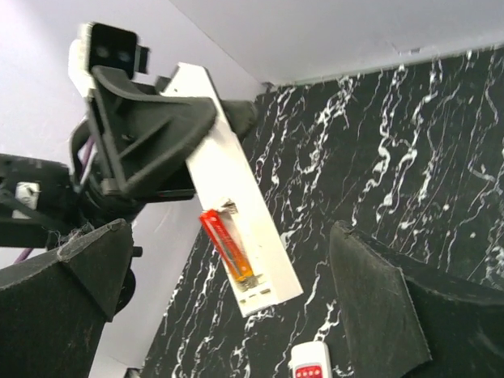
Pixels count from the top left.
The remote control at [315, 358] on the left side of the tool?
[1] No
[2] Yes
1
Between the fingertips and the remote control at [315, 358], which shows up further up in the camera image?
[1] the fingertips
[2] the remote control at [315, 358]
1
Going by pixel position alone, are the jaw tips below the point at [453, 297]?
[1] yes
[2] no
2
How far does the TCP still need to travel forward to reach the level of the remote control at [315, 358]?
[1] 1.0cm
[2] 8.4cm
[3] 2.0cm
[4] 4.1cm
4
